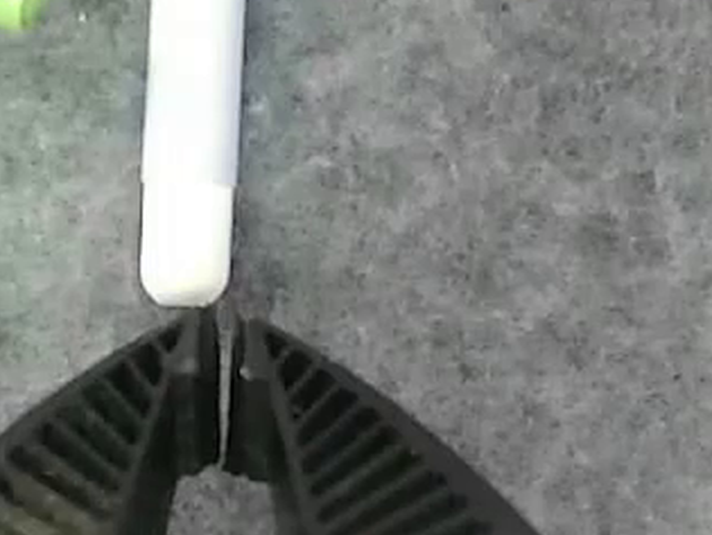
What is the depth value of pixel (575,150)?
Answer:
Roughly 14.3 centimeters from the viewpoint.
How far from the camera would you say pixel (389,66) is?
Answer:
Its depth is about 13.8 centimeters.
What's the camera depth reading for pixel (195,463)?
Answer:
Around 11.9 centimeters.
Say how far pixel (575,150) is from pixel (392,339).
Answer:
They're about 3.7 centimeters apart.
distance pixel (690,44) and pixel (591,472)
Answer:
That's roughly 6.2 centimeters.
